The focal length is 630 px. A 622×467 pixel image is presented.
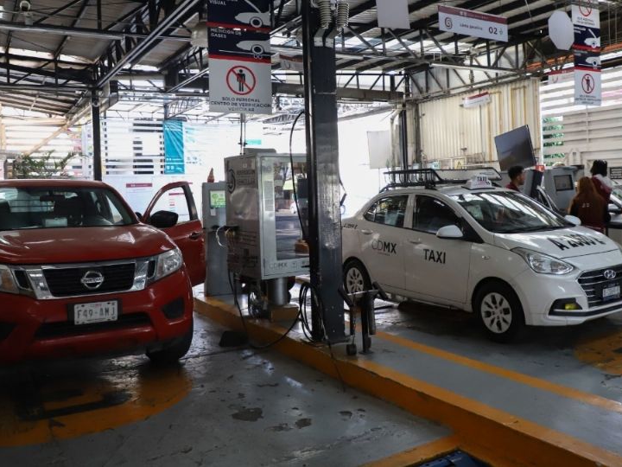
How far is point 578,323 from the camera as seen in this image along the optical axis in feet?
19.7

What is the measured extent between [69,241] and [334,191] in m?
2.28

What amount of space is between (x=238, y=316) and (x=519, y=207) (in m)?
3.39

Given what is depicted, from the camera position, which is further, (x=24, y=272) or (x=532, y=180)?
(x=532, y=180)

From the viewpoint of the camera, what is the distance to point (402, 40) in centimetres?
1424

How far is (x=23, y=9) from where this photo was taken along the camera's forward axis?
1030 cm

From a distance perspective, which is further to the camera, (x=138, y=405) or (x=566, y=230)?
(x=566, y=230)

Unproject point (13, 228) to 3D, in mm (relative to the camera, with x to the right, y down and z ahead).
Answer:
(-2494, -40, 5329)

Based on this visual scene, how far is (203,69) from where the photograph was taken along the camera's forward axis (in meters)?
15.8

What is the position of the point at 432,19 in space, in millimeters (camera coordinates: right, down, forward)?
(2834, -4991, 14529)

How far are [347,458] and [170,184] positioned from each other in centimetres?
592

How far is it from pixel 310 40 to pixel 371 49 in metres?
9.63

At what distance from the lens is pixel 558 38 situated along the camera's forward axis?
897 cm

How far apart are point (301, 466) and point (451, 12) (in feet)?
26.9

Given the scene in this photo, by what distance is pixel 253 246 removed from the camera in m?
6.78

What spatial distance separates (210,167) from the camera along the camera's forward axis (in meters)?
24.4

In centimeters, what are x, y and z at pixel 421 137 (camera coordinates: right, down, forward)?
(372, -322, 2102)

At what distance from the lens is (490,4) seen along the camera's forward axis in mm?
13706

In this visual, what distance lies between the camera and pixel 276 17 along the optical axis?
12339 millimetres

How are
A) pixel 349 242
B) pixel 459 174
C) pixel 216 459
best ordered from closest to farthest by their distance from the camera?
pixel 216 459
pixel 349 242
pixel 459 174

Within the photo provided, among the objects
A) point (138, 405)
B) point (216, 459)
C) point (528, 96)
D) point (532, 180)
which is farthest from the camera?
point (528, 96)

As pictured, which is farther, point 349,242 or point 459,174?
point 459,174

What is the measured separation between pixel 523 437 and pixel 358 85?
56.1 feet
